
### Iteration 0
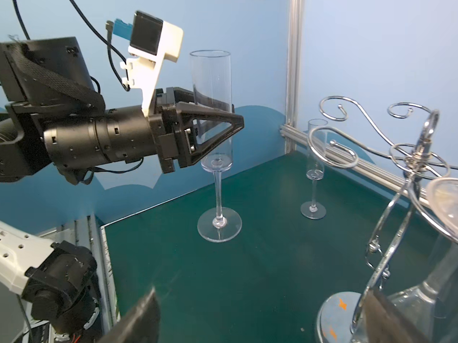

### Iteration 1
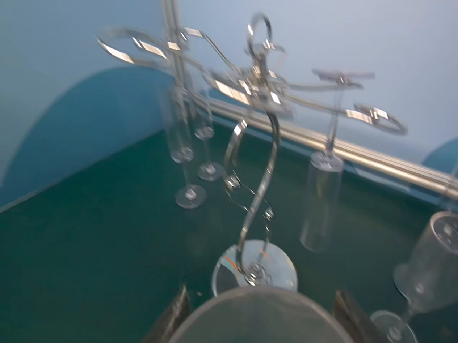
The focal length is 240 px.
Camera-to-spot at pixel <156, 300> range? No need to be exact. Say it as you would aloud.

forty-one centimetres

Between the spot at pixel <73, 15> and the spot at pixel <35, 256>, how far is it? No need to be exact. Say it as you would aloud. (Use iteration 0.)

forty-seven centimetres

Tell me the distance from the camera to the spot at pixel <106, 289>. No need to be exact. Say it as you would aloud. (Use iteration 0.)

fifty-four centimetres

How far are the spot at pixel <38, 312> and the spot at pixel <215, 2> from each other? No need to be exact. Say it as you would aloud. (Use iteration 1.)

seventy-four centimetres

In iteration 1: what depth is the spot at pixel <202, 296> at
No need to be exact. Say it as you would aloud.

forty-one centimetres

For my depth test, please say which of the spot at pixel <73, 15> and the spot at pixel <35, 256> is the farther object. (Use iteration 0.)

the spot at pixel <73, 15>

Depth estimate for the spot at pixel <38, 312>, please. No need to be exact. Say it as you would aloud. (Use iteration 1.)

forty-two centimetres

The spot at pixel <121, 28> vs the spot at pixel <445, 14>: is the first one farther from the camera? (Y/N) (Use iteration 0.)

N

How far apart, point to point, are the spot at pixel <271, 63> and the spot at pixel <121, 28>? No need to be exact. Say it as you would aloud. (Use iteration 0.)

sixty-eight centimetres

